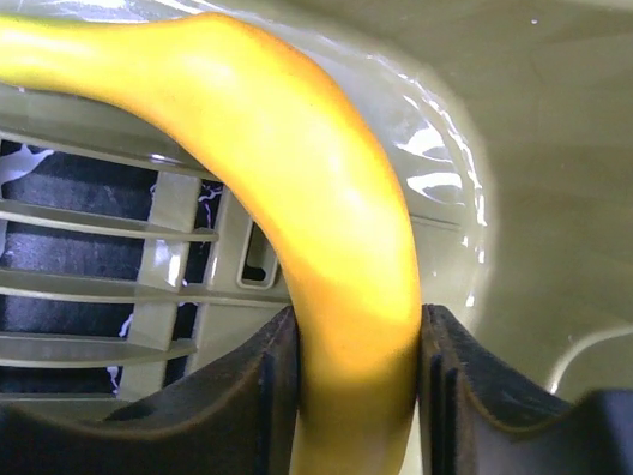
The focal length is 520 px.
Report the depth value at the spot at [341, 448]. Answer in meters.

Looks like 0.125 meters.

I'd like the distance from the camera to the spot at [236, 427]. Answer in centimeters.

That's 7.8 centimeters.

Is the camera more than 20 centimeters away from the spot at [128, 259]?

Nope

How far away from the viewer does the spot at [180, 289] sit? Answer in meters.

The depth is 0.143 meters.

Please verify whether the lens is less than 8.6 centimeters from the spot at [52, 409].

Nope

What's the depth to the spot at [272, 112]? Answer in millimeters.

103 millimeters or so.

